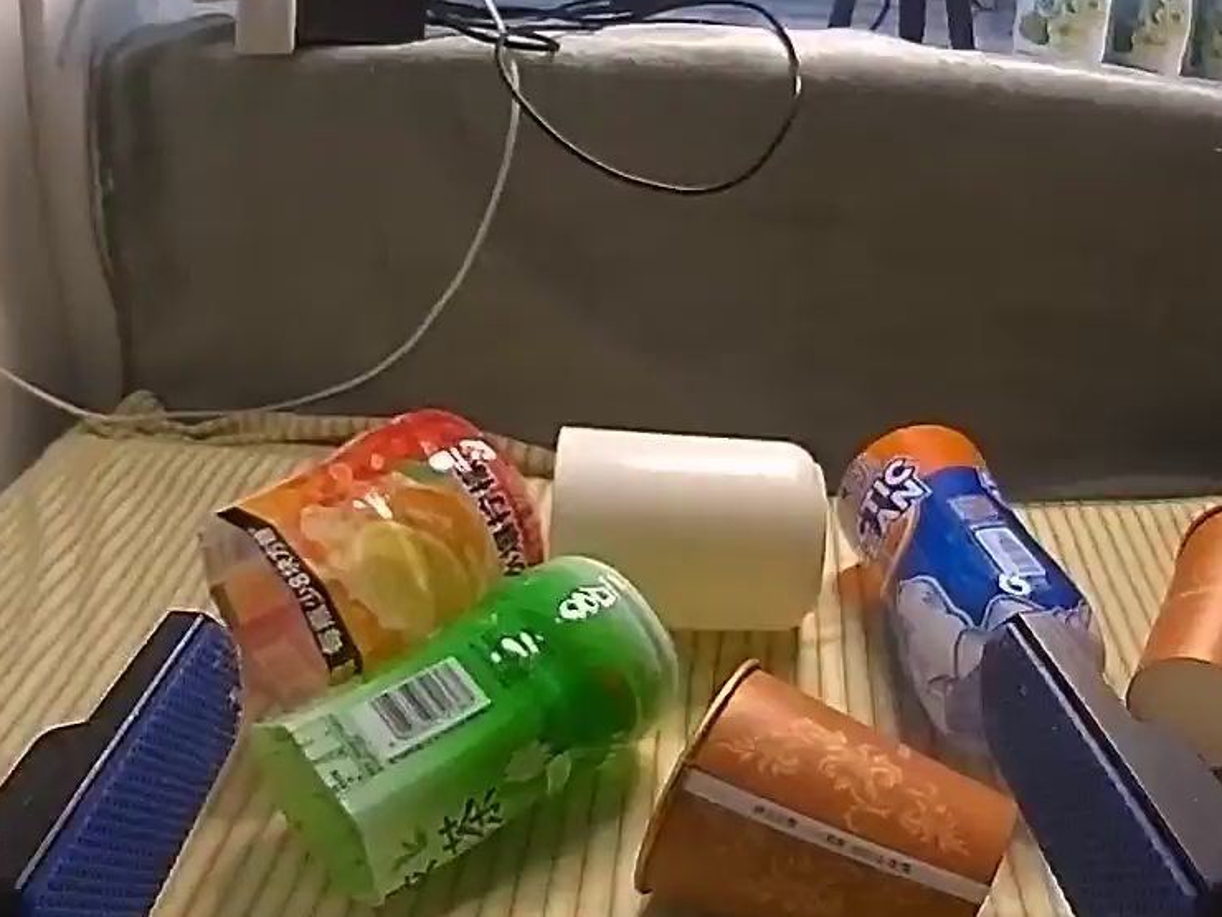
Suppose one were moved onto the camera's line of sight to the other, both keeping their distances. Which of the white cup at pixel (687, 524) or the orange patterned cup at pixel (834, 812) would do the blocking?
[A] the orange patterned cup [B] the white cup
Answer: A
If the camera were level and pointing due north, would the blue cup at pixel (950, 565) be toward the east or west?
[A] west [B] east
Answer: B
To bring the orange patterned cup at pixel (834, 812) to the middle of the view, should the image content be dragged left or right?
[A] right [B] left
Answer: B
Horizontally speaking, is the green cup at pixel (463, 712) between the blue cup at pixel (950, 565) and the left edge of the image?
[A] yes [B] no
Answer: A
